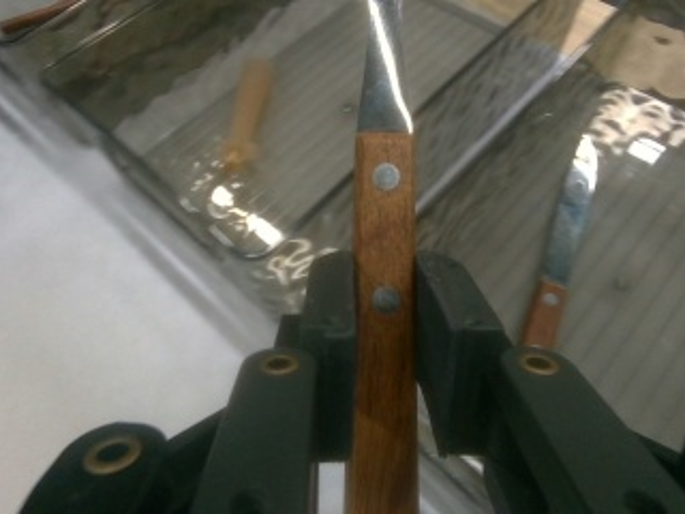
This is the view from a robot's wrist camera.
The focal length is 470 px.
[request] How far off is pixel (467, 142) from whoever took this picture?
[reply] Around 10.5 inches.
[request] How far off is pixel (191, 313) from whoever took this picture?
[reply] Around 9.4 inches.
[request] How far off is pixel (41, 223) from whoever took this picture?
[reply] Around 10.6 inches.
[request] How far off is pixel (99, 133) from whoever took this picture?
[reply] Around 7.8 inches.
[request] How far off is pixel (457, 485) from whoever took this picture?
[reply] Around 7.3 inches.
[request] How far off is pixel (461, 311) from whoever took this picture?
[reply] Around 2.9 inches.
